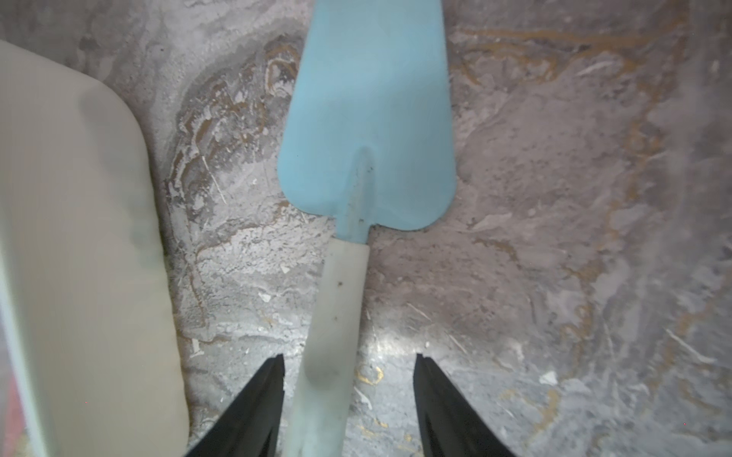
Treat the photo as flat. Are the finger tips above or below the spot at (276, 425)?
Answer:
above
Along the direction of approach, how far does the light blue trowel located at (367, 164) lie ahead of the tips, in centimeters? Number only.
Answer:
4.6
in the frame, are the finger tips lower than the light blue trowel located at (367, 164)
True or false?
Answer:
true
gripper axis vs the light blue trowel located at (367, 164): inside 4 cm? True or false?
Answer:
false
